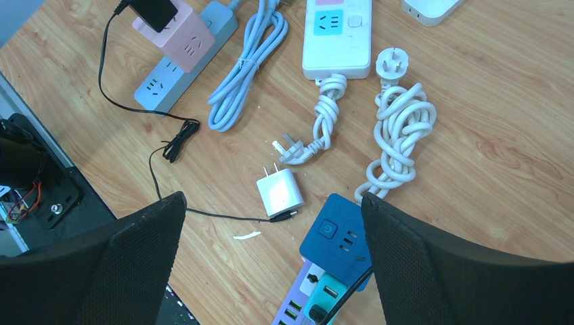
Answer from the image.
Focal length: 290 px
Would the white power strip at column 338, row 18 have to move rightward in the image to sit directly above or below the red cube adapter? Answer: no
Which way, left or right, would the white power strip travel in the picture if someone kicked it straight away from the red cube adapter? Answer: right
